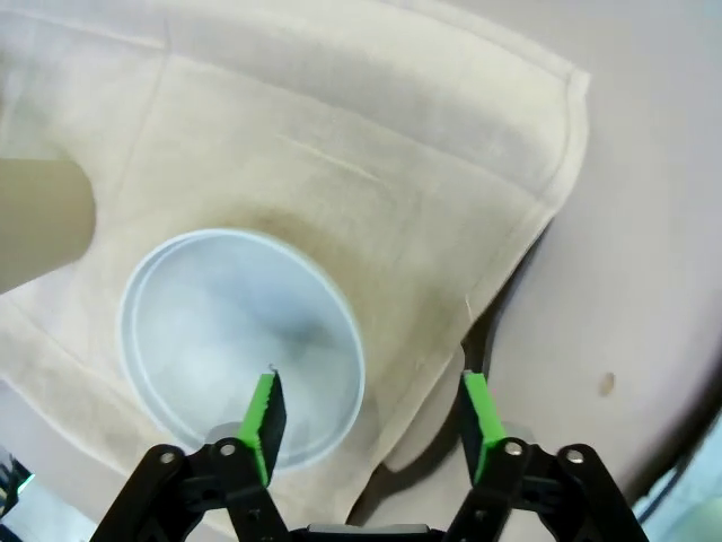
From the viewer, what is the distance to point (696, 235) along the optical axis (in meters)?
0.179

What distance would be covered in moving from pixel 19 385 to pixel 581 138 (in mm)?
413

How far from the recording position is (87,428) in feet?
0.774

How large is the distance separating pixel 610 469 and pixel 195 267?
11.02 inches

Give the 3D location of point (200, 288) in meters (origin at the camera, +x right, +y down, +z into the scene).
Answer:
(-0.077, 0.004, 0.179)

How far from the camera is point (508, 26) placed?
16.6 cm

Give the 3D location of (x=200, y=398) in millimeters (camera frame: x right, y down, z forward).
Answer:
(-81, 57, 183)

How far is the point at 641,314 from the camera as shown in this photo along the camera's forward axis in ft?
0.638

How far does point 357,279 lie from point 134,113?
157mm

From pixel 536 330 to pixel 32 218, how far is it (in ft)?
0.868

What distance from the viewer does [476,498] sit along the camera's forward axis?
0.081 m

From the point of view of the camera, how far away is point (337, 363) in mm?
187

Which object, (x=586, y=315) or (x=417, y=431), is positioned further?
(x=417, y=431)

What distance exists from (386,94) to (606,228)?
129 millimetres

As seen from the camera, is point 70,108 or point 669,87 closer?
point 669,87

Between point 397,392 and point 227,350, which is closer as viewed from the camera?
point 227,350

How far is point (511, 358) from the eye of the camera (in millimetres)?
209

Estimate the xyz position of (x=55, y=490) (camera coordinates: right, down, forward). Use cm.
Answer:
(-32.0, 21.7, 29.4)

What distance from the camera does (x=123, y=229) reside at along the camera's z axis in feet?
0.686

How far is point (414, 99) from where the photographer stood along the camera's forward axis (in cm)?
16.8

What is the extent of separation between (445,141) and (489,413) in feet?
0.383
